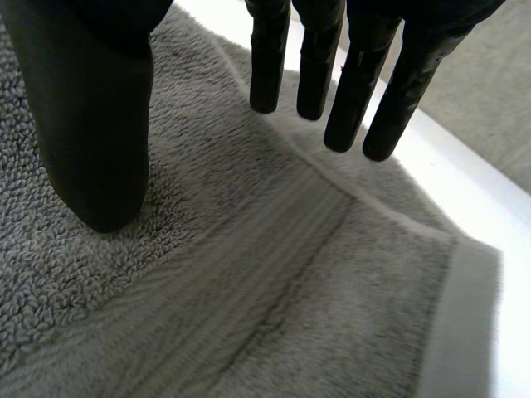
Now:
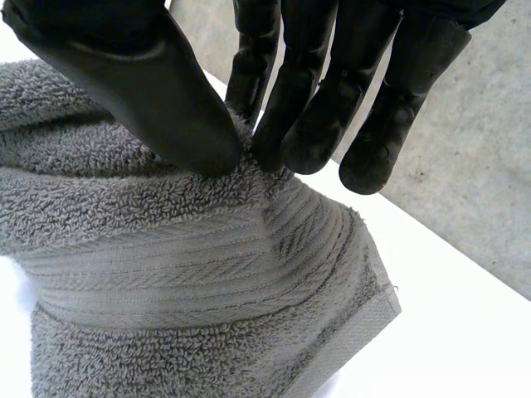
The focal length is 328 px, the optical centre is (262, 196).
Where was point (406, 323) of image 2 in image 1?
out of view
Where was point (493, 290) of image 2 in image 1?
out of view
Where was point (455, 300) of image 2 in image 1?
out of view
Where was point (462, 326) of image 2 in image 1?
out of view
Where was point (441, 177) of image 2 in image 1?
out of view
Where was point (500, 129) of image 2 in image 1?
out of view
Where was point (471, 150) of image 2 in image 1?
out of view
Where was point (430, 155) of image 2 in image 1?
out of view
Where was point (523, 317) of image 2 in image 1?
out of view
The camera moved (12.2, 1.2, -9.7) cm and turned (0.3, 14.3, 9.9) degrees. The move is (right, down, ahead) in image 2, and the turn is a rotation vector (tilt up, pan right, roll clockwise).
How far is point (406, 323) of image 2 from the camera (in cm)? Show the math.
In image 1: out of view, so can't triangulate
Depth ≈ 36.9 cm
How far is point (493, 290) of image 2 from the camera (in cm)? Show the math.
In image 1: out of view, so can't triangulate
Depth ≈ 52.1 cm
